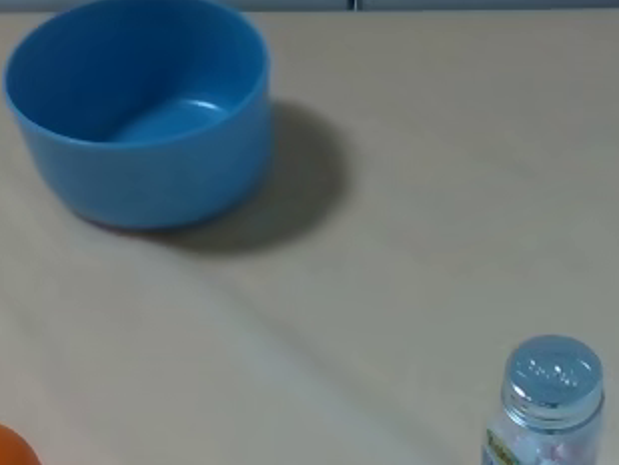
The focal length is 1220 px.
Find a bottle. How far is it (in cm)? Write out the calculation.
Position in the image: (541, 453)
Edge pixels: (484, 440), (595, 458)
Span in the image = √((595 - 484)² + (458 - 440)²) = 112 px
True span ≈ 3.7 cm
Depth = focal length · true span / span in the image = 1220 · 3.7 / 112 = 40.3 cm
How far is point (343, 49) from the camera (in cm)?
63.9
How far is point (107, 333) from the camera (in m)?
0.505
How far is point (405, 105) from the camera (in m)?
0.608
